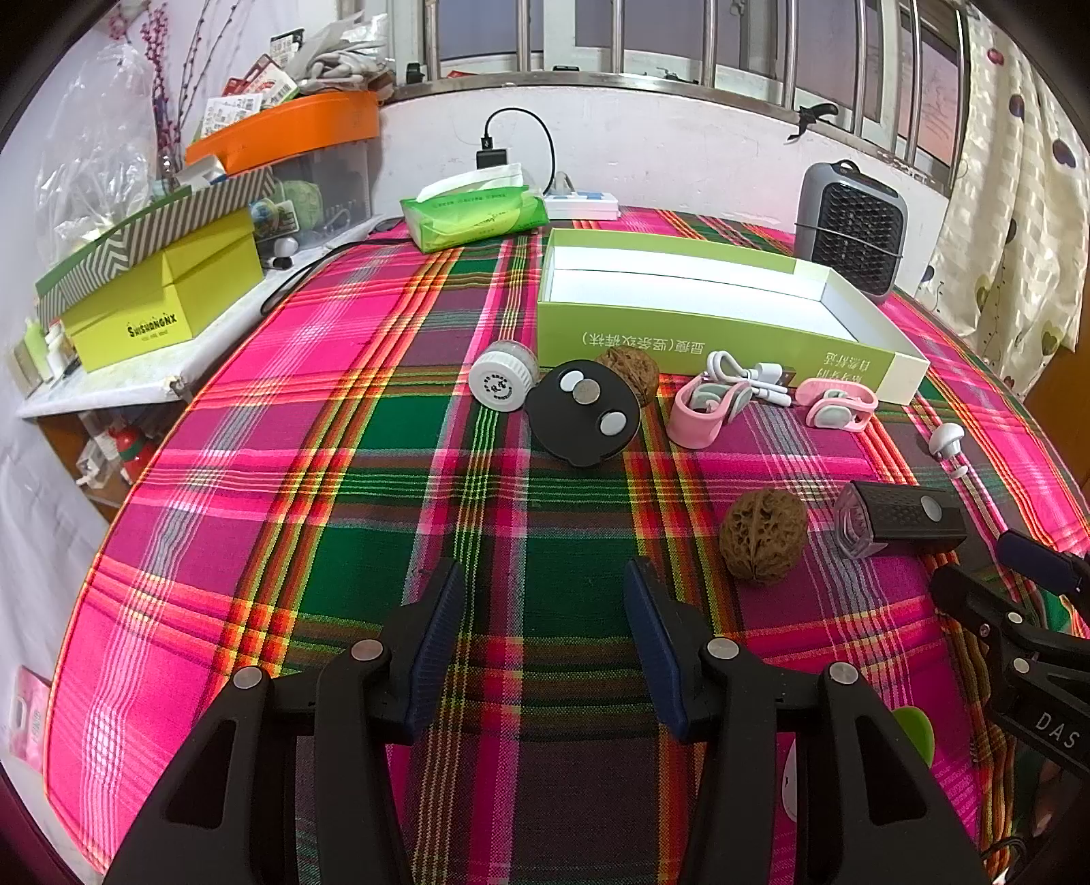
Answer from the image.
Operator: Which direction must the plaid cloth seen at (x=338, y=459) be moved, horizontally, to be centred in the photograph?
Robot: right
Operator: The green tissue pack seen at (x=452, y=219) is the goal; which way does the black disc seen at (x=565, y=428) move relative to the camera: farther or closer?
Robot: farther
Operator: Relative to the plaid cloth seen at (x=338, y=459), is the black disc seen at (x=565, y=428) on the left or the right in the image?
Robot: right
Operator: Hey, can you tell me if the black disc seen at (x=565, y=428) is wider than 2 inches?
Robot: no
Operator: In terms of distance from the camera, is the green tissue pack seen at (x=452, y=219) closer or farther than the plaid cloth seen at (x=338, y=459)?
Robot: farther
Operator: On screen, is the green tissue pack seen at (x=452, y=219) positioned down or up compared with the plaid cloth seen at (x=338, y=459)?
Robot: up
